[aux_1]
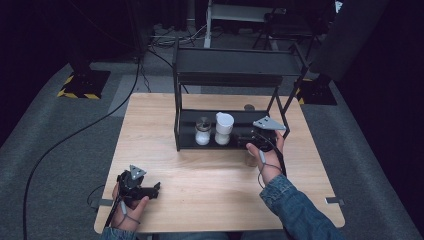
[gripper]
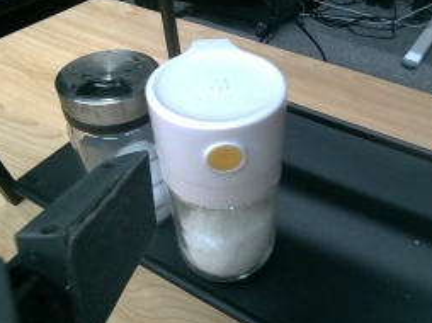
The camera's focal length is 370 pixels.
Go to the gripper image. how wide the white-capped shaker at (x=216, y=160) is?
2.1 inches.
